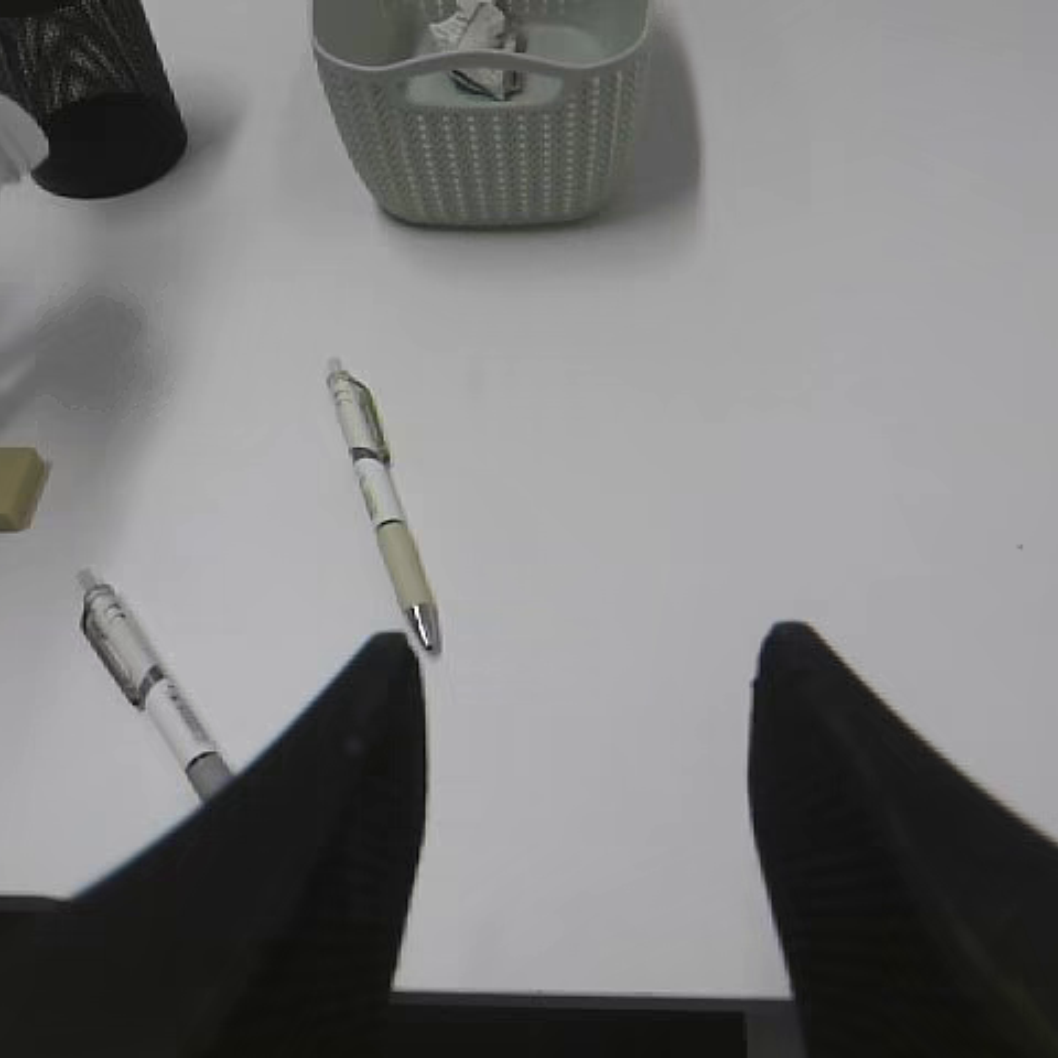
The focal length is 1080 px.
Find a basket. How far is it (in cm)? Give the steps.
Position in the image: (486, 109)
Edges: (333, 114), (635, 114)
Size in pixels = 635 - 333 = 302 px
True size ~ 13.0 cm
Distance = focal length * true size / size in pixels = 1080 * 13.0 / 302 = 46.5 cm
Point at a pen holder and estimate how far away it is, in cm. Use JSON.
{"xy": [65, 91], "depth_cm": 49.2}
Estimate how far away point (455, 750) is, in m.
0.36
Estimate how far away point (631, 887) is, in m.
0.33
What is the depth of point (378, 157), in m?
0.48
